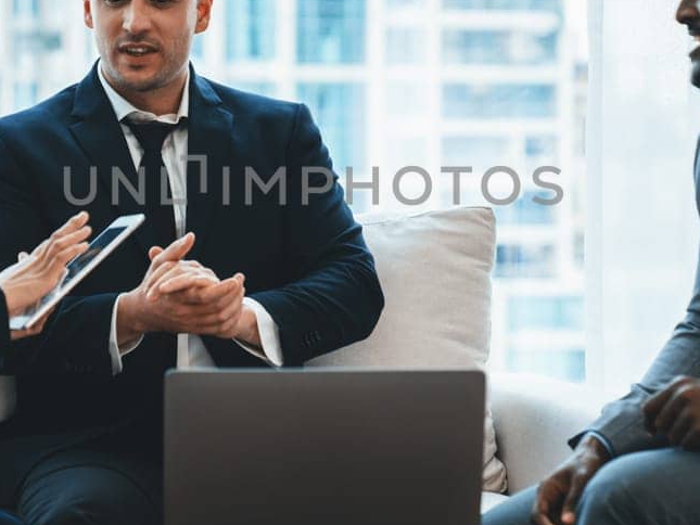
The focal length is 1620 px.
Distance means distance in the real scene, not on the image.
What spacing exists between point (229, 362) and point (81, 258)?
0.56 m

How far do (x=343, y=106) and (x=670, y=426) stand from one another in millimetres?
1414

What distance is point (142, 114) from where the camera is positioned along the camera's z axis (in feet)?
9.14

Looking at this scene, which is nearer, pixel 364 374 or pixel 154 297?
pixel 364 374

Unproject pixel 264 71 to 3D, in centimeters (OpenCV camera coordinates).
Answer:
(-18, -40, 335)

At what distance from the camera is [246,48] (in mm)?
3335

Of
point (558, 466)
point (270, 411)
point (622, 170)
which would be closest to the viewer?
point (270, 411)

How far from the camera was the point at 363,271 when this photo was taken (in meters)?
2.75

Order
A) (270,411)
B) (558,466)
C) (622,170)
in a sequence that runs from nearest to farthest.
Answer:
(270,411) → (558,466) → (622,170)

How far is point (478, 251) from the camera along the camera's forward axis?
9.59 feet

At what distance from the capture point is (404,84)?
341 centimetres

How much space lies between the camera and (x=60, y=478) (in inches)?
96.2

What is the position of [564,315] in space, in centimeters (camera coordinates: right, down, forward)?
(46, 11, 348)

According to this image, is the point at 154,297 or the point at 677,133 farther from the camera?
the point at 677,133

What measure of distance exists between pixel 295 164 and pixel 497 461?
2.05ft

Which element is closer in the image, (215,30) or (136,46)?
(136,46)

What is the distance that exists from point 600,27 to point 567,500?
4.00 feet

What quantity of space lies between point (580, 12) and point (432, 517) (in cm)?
186

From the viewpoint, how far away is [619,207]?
3.19m

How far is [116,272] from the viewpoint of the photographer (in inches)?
106

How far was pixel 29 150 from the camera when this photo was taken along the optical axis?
270 centimetres

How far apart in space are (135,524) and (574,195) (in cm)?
142

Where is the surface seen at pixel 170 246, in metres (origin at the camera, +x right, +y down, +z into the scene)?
(-0.29, -0.03, 2.58)
